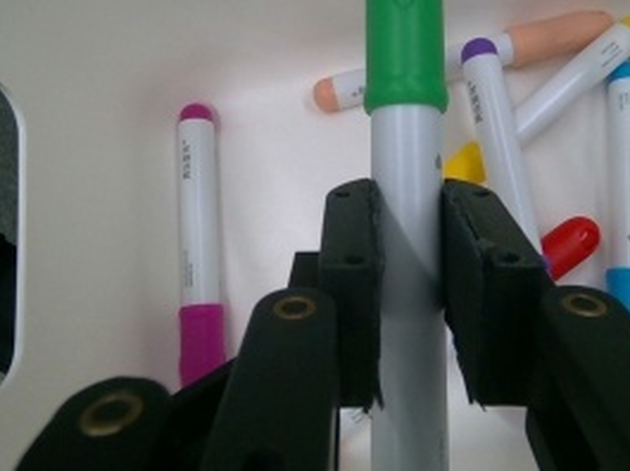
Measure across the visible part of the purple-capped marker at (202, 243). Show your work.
Physical size ~ 1.5 cm
Endpoints: (182, 243), (220, 243)
Size in the image = 220 - 182 = 38 px
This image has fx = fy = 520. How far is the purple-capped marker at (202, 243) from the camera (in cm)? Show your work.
Depth = focal length * physical size / size in the image = 520 * 1.5 / 38 = 20.5 cm
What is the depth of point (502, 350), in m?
0.071
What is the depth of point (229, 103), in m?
0.234
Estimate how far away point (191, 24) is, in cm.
20.0
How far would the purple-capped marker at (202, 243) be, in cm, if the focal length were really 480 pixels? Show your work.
Depth = focal length * physical size / size in the image = 480 * 1.5 / 38 = 18.9 cm
